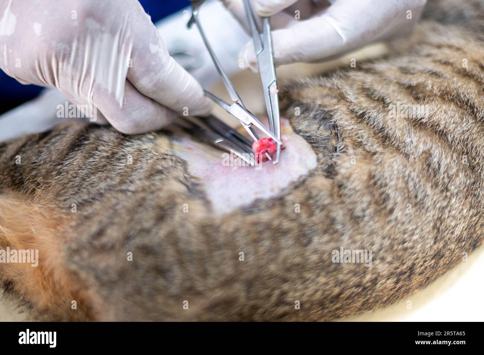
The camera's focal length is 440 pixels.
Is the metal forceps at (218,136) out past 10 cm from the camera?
yep
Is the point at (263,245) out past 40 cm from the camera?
nope
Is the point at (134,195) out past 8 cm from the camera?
yep
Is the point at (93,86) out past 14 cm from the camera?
yep
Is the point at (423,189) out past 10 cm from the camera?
yep
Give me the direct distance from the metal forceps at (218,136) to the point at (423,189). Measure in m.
approx. 0.088 m
